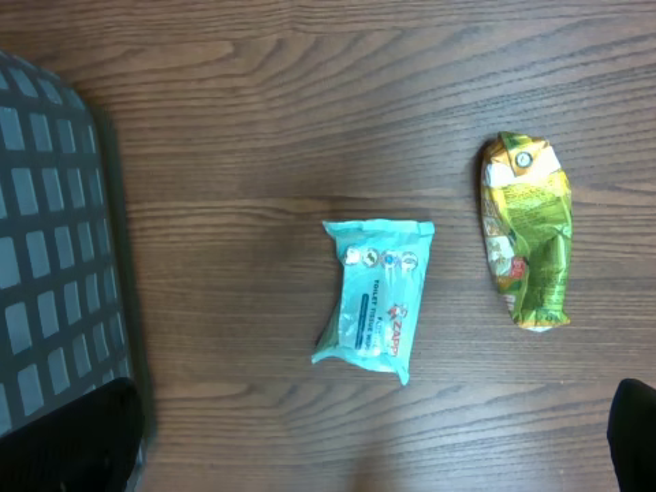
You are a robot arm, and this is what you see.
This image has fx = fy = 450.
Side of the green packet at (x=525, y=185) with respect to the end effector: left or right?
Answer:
That's right.
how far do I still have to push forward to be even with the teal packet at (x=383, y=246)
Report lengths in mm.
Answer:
The teal packet at (x=383, y=246): 236 mm.
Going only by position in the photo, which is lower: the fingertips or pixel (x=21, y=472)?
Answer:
In the photo, pixel (x=21, y=472) appears lower than the fingertips.
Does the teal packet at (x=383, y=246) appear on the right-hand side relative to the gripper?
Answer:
Yep.
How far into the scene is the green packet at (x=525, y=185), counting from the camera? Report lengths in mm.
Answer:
About 292 mm.
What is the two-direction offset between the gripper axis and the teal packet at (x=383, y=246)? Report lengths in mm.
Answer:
Move the gripper 12 mm right and 77 mm down.
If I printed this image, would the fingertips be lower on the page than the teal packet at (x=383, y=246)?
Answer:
Yep.
